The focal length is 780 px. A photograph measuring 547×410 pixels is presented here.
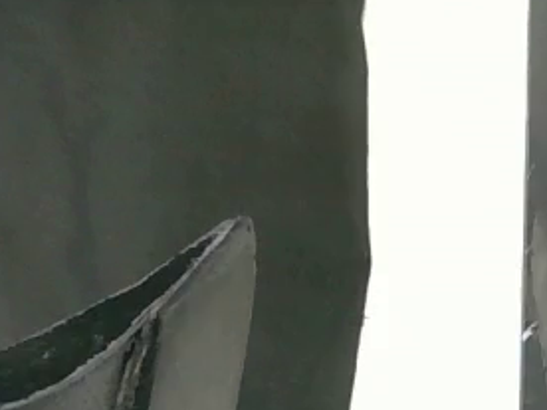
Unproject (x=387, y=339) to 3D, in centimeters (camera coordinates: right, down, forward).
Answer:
(3.2, 3.8, 22.0)

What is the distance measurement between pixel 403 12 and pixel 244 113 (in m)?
0.05

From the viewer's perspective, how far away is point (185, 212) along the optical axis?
0.22 metres

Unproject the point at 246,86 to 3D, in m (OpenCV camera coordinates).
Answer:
(-0.007, -0.032, 0.213)

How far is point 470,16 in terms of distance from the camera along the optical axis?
0.19 meters

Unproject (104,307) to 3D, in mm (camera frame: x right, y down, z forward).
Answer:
(-21, 13, 106)

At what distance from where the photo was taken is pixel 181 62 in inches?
8.52

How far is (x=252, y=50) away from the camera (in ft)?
0.69

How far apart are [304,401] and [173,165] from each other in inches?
3.03

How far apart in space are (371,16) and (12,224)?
118 mm

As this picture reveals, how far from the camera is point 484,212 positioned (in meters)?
0.20

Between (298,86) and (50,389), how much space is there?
0.471 feet

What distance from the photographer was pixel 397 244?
0.699 ft

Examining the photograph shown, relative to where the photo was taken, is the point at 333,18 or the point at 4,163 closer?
the point at 333,18

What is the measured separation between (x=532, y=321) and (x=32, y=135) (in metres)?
0.15

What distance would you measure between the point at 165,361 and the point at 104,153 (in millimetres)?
138

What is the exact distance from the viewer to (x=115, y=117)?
0.738 ft

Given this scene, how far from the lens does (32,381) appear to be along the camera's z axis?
8.1cm

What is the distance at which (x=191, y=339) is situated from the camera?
0.11 metres
